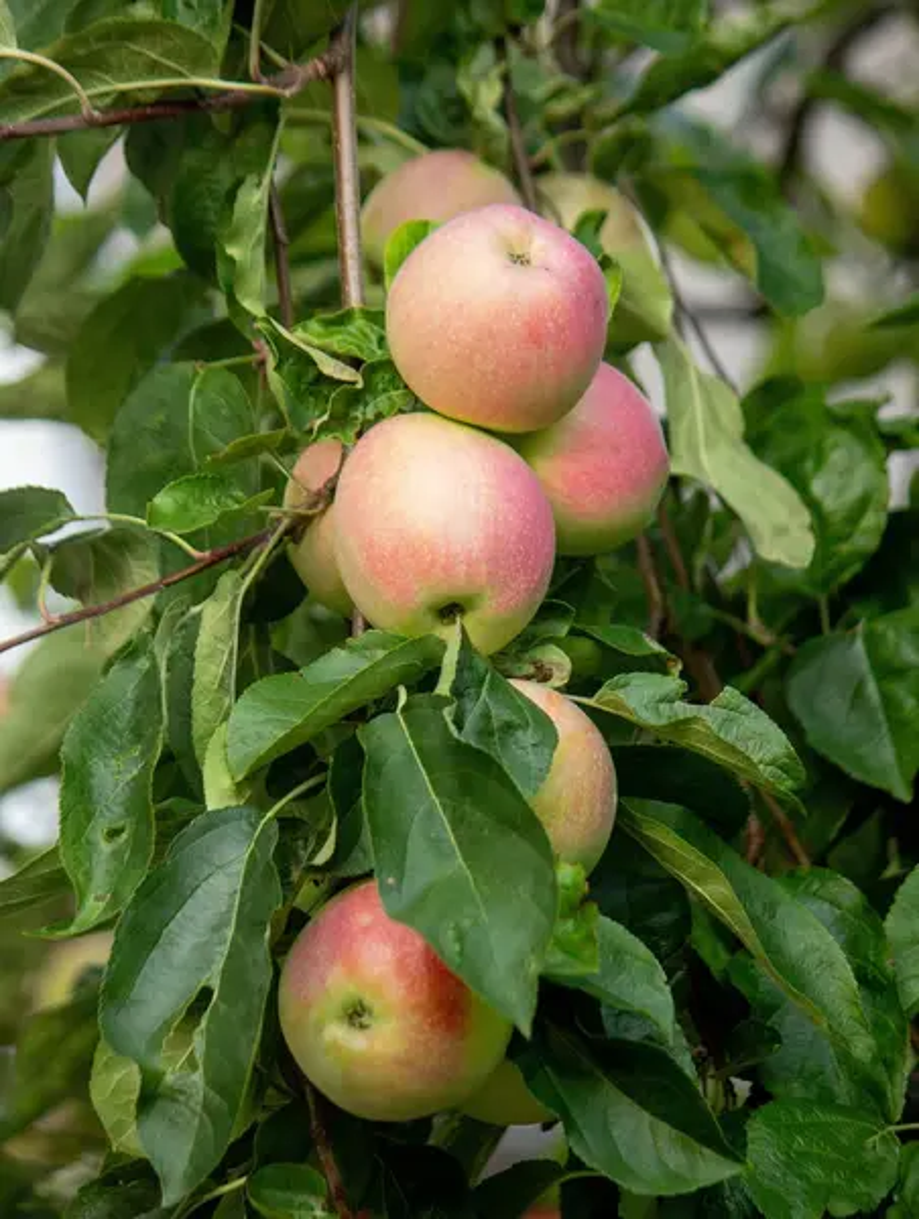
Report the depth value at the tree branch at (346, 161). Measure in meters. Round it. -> 0.85
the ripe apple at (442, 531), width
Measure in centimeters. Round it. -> 7
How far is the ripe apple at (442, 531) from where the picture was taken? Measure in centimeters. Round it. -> 72
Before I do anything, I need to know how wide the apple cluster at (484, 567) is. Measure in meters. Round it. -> 0.10
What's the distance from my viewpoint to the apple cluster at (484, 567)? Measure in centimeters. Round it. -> 72
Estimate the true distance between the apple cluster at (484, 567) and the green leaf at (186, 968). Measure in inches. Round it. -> 6
